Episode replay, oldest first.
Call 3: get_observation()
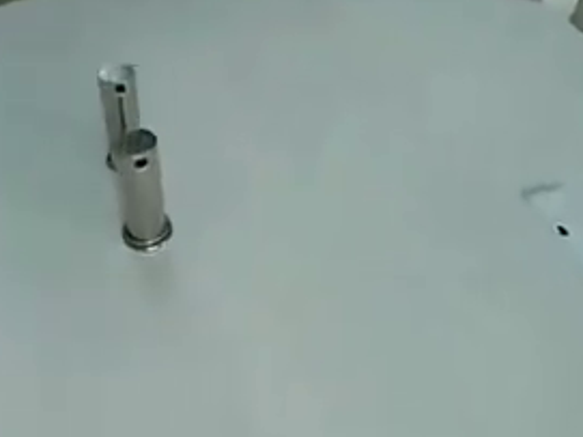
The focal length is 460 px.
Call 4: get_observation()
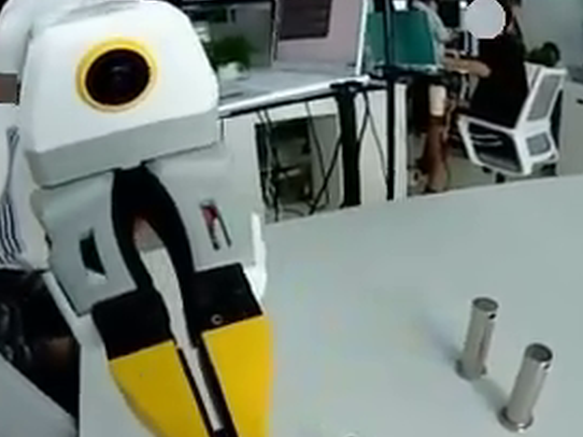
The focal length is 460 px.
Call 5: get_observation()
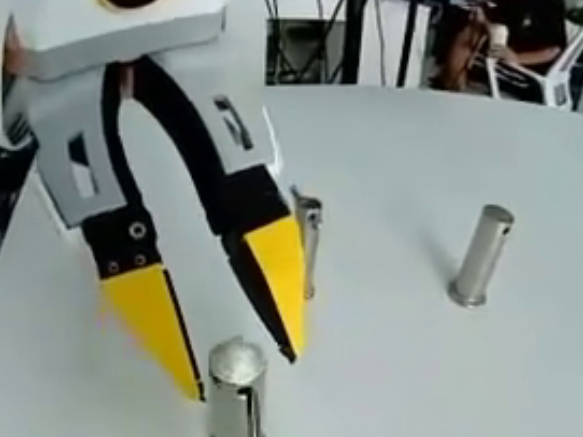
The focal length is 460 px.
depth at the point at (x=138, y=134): 0.449 metres
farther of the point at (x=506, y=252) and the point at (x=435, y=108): The point at (x=435, y=108)
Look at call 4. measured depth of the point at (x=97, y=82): 0.139 metres
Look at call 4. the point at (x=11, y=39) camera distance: 0.142 metres
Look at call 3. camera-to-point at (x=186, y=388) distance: 0.181 metres
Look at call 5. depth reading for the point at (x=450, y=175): 0.420 metres
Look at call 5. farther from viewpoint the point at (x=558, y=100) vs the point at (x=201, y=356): The point at (x=558, y=100)
